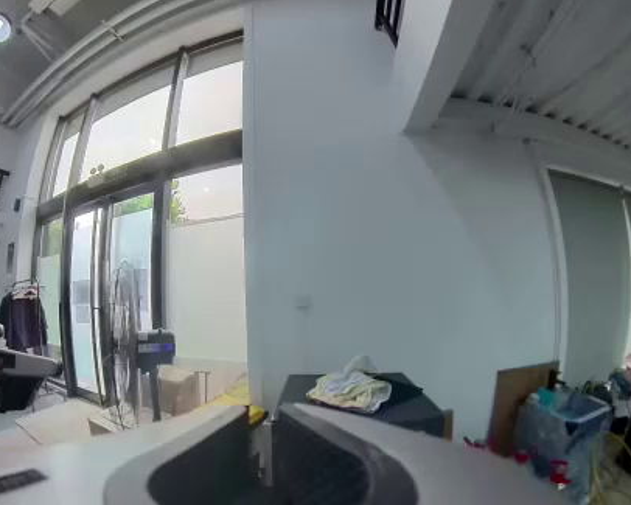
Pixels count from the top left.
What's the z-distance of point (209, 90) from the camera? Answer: 2.19 m
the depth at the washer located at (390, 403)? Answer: 0.79 m
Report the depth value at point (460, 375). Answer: 1.37 m
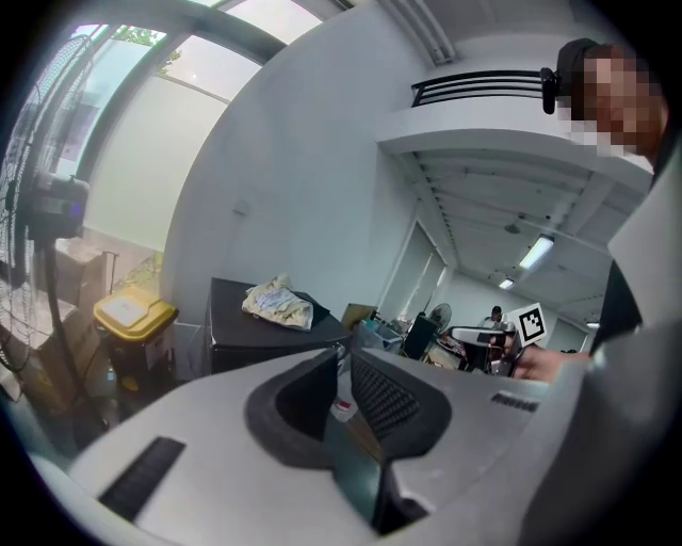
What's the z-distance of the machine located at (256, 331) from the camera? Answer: 0.48 m
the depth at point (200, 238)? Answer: 0.78 m
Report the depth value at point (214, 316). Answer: 0.44 m
